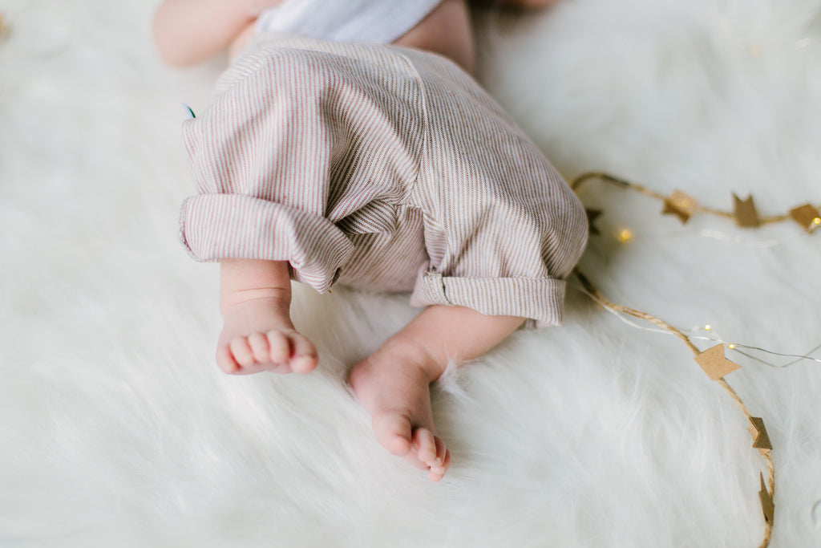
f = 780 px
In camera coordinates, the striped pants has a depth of 44 centimeters.
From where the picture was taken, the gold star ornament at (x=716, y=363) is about 45 centimeters away.
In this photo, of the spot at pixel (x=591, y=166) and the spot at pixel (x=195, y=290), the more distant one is the spot at pixel (x=591, y=166).
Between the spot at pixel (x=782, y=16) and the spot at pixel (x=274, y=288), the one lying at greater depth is the spot at pixel (x=782, y=16).
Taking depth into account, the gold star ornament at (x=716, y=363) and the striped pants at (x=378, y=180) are 22 centimeters apart.
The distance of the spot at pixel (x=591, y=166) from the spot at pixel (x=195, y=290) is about 31 centimeters.
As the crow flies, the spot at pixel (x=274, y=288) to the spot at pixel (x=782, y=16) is 48 centimeters.
